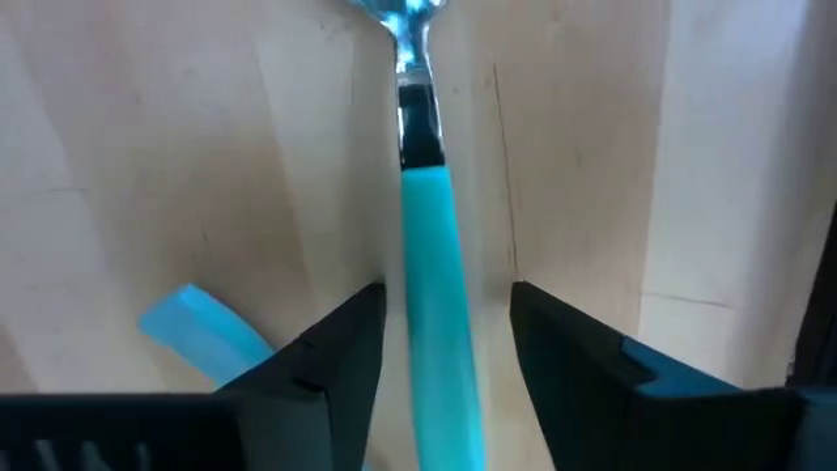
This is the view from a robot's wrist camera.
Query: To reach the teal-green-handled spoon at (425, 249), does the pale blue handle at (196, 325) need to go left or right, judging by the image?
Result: right
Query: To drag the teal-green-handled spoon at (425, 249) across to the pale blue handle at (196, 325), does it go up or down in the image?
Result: down
